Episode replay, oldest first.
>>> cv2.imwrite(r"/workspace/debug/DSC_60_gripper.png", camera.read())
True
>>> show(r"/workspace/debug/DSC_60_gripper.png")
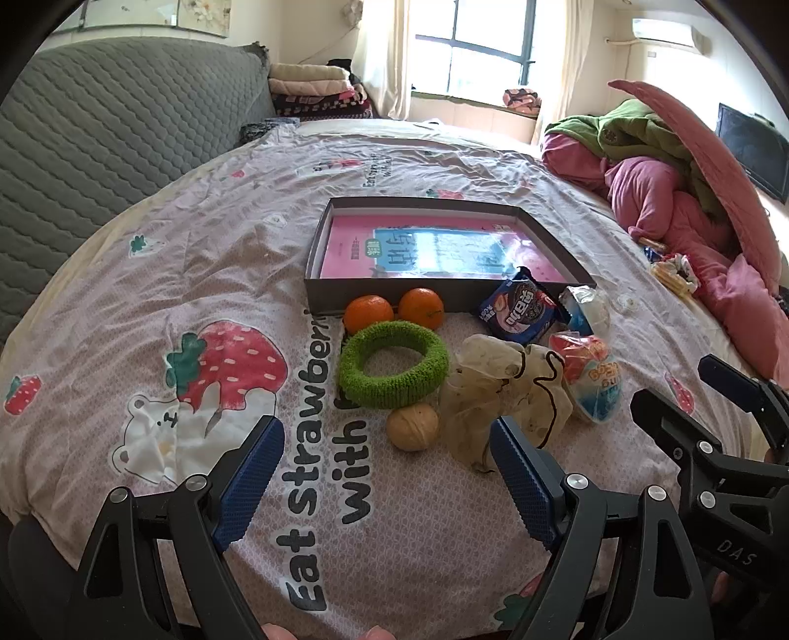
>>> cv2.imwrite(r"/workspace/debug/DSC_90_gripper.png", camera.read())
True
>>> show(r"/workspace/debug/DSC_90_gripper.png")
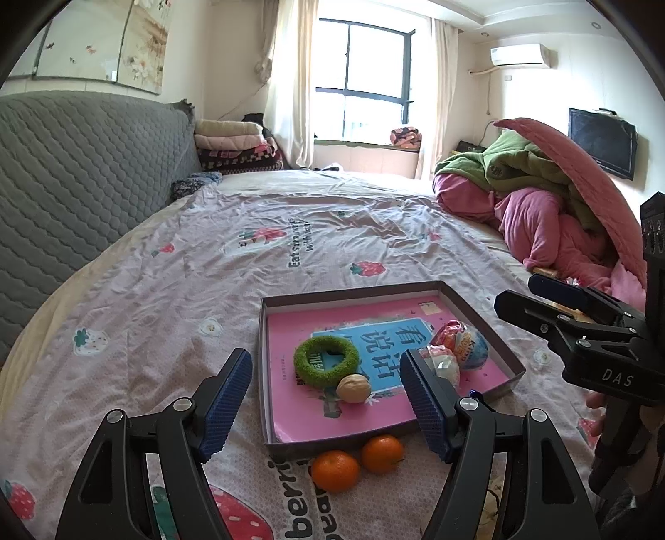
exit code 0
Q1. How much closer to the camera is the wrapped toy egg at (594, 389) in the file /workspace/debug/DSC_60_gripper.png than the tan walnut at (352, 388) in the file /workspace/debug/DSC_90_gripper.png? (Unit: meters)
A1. 0.062 metres

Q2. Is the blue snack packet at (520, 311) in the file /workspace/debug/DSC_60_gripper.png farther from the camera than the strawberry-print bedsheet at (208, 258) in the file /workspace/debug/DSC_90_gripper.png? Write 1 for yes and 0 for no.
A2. 0

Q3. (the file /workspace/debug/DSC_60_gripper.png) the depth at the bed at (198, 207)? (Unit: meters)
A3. 0.437 metres

